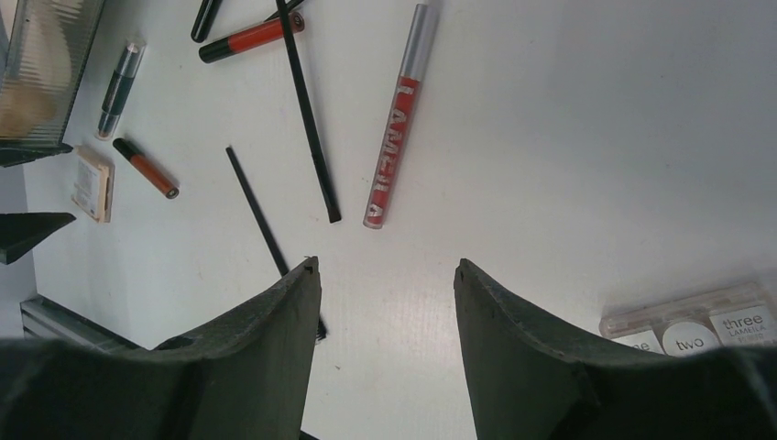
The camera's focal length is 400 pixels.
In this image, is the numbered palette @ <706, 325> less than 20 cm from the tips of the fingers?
Yes
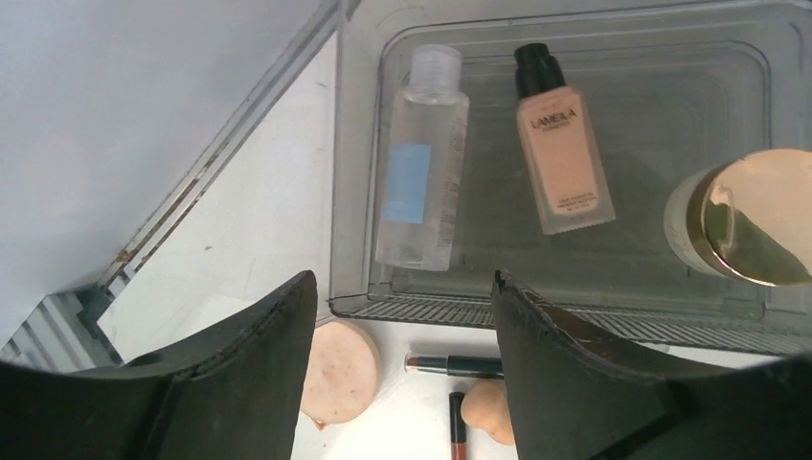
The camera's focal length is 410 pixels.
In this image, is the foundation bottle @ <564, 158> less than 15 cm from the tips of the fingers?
Yes
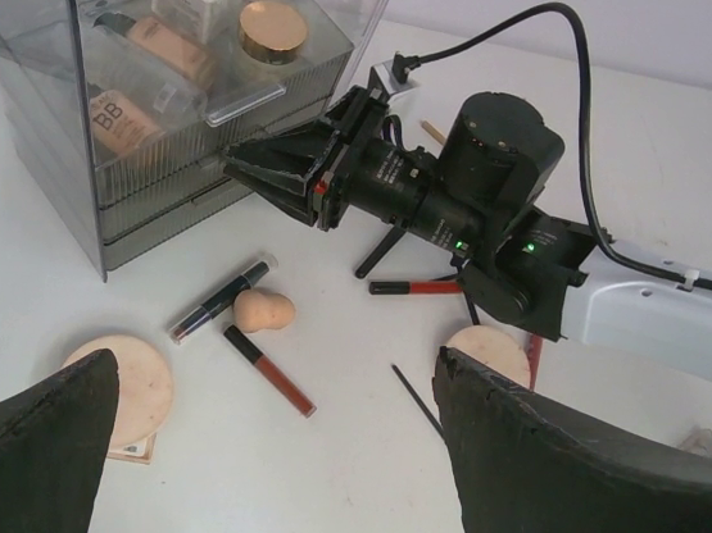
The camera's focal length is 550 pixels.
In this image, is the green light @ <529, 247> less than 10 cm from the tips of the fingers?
No
